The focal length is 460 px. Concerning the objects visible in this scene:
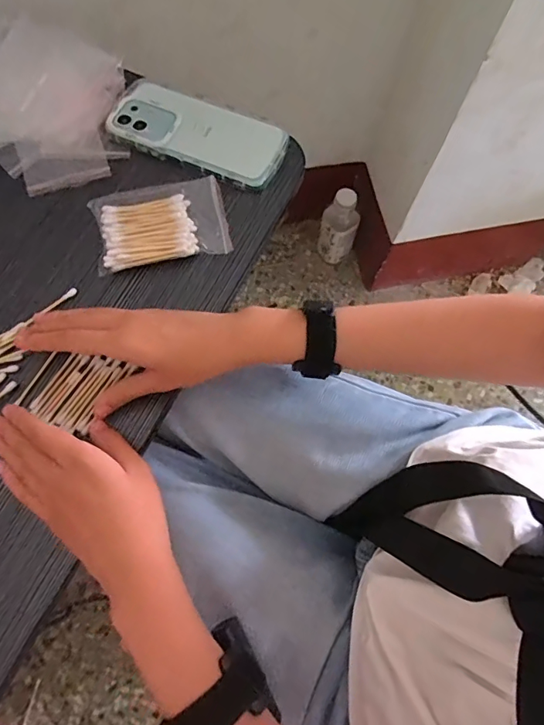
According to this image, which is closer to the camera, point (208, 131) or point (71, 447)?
point (71, 447)

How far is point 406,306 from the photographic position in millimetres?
339

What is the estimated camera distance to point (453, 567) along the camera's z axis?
302 millimetres

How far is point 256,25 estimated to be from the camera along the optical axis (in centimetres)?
60.8

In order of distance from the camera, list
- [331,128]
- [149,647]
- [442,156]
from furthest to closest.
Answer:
1. [331,128]
2. [442,156]
3. [149,647]

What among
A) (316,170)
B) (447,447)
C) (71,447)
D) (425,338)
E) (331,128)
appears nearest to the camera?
(71,447)

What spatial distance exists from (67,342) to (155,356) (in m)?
0.063

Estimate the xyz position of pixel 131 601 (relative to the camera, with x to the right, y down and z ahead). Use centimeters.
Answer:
(-8.3, 14.2, 27.2)

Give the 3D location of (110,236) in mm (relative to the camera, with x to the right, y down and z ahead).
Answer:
(-137, -107, 389)

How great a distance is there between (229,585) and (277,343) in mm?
195

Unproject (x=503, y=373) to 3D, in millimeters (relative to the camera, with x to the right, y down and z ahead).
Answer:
(162, 8, 321)

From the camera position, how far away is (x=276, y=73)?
2.182 ft

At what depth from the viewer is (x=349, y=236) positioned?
0.866m

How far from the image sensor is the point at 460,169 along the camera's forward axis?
2.166ft

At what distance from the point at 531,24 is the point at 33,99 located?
0.499 metres

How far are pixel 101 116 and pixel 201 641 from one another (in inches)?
17.91

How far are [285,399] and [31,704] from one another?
707mm

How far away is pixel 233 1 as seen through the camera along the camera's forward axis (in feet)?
1.894

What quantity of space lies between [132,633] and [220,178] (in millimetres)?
367

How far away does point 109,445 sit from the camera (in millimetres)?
320

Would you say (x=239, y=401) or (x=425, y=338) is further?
(x=239, y=401)

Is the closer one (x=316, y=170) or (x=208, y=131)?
(x=208, y=131)

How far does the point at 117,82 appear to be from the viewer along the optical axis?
1.494 ft
